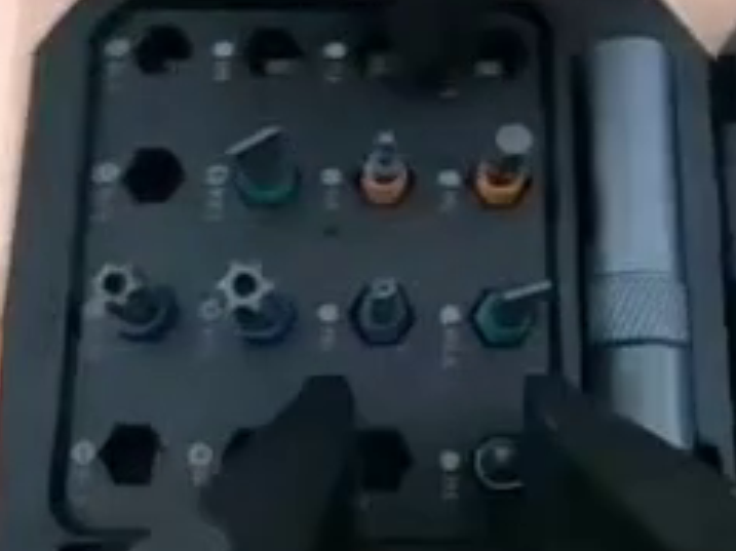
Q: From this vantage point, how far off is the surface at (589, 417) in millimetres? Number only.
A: 94
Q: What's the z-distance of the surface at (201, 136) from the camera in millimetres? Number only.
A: 132
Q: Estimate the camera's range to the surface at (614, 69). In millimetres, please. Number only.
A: 129
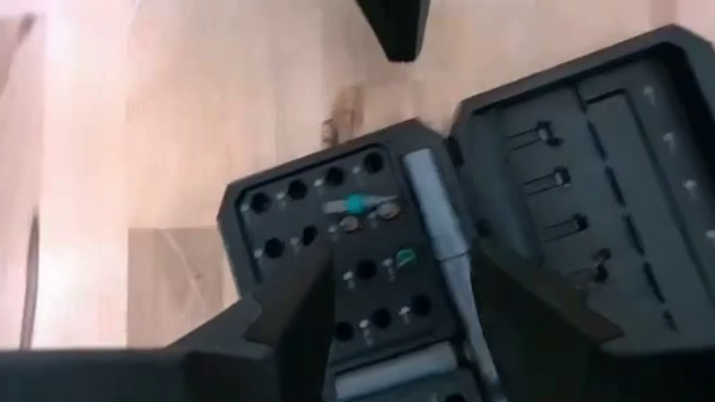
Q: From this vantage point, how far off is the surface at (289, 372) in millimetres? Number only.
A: 67
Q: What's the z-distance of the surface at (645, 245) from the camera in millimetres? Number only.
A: 140
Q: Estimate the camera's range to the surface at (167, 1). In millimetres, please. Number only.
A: 191
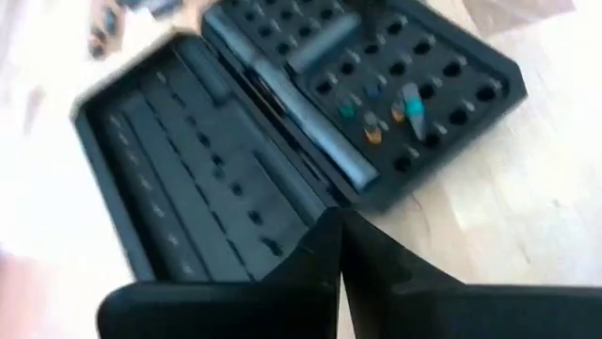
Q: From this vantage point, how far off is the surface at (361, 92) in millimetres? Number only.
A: 148
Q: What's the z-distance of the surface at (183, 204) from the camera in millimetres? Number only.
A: 156
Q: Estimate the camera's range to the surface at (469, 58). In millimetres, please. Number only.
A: 140
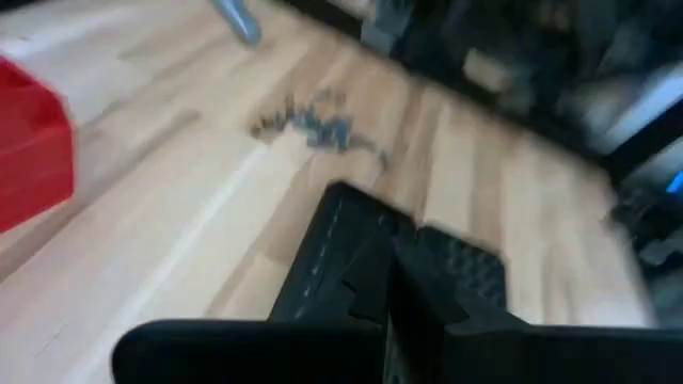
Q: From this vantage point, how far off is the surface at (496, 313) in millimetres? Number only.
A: 61
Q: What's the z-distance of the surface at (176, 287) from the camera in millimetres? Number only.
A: 229
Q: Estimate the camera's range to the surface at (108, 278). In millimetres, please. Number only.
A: 218
